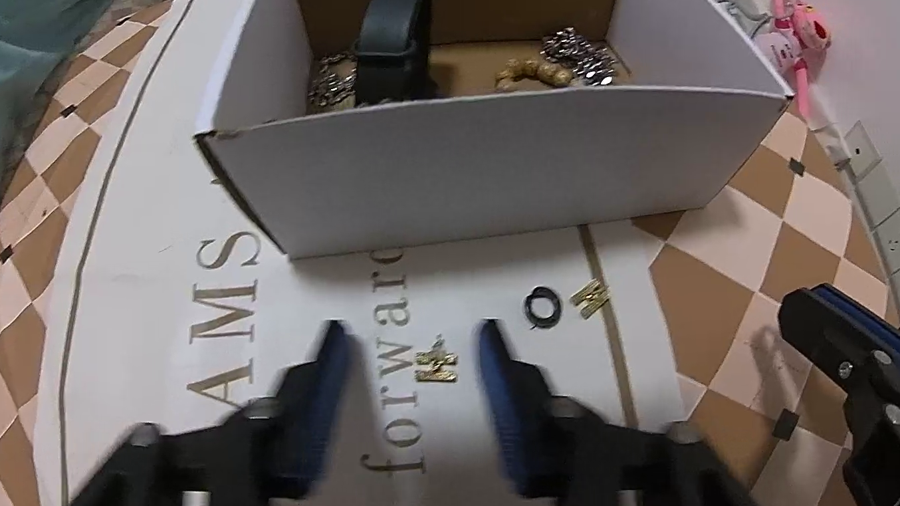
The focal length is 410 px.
**Work out which of the white cardboard box at (494, 171) and the black wristband at (395, 38) is closer to the camera. Use a full sentence.**
Measured from the camera, the closer of the white cardboard box at (494, 171) and the black wristband at (395, 38) is the white cardboard box.

**Depth of the gold earring at (436, 364) from the viewer? Use a full sentence.**
The camera's distance to the gold earring at (436, 364) comes out to 12.5 cm.

**the gold earring at (436, 364) how wide
Use a full sentence.**
To fit around the gold earring at (436, 364), the fingers should spread 1.4 cm.

